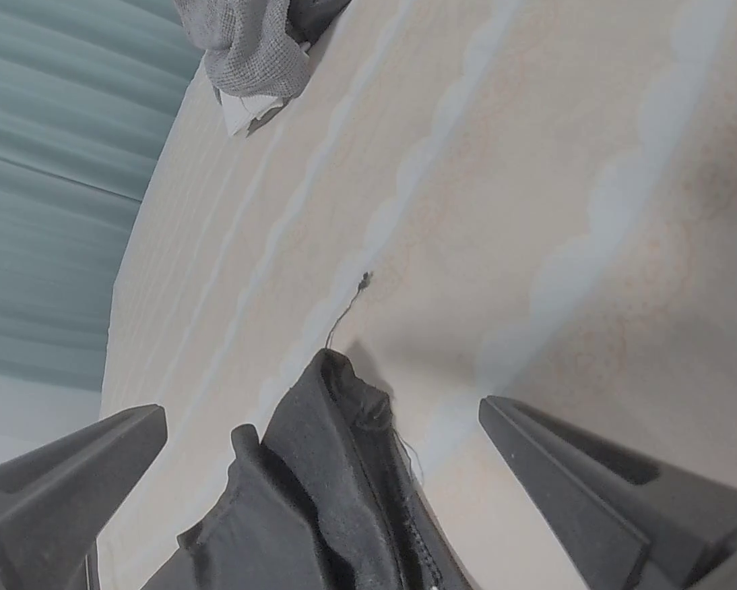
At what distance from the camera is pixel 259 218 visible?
0.804 feet

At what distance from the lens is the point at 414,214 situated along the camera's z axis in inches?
5.43

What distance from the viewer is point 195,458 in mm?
260

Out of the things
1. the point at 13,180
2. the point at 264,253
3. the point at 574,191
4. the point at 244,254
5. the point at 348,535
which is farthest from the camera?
the point at 13,180

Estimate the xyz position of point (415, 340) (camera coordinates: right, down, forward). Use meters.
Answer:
(0.017, 0.017, 0.129)

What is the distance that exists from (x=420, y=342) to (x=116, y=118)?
1533 mm

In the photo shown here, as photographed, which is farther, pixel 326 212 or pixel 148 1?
pixel 148 1

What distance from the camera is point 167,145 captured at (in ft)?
3.012

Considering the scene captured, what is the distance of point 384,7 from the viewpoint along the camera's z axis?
0.172m

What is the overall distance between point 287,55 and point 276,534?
0.282 meters

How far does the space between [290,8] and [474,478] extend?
0.301 m

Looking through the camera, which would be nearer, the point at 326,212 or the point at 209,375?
the point at 326,212

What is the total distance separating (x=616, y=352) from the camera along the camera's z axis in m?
0.082

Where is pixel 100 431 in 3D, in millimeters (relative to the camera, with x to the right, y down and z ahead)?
(-59, 34, 64)

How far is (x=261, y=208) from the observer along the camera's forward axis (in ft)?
0.802

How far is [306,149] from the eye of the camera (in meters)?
0.211

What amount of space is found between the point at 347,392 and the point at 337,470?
0.030m

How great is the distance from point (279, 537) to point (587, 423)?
5.25 inches

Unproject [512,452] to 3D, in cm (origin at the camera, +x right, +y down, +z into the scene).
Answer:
(3.6, 4.0, 8.4)

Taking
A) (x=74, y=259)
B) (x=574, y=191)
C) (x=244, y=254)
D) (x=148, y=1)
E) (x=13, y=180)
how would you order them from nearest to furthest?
(x=574, y=191)
(x=244, y=254)
(x=148, y=1)
(x=13, y=180)
(x=74, y=259)

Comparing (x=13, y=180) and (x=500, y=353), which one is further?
(x=13, y=180)

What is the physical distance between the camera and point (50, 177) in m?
1.048

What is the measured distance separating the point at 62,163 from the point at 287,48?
1520 millimetres
